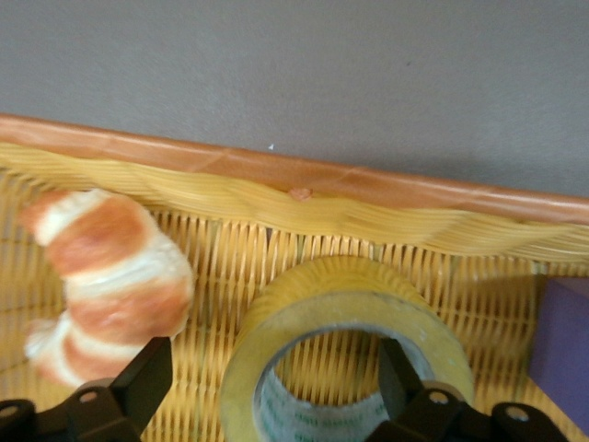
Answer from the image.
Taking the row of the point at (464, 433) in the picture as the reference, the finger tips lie above it.
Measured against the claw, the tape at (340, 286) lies right.
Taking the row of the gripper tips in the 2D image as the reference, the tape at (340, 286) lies above it.
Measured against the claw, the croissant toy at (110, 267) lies left.
